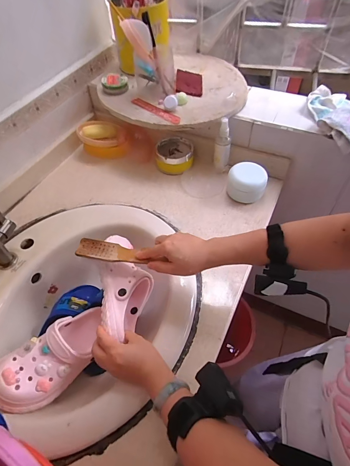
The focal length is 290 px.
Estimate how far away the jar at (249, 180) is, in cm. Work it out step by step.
Edge pixels: (247, 161), (247, 204)
Physical size ≈ 10.4 cm
Apparent size = 204 - 161 = 43 px
Depth = focal length · physical size / apparent size = 290 · 10.4 / 43 = 70.1 cm
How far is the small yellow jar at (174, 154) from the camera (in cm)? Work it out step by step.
Edge pixels: (174, 137), (174, 175)
Physical size ≈ 10.4 cm
Apparent size = 175 - 137 = 38 px
Depth = focal length · physical size / apparent size = 290 · 10.4 / 38 = 79.4 cm
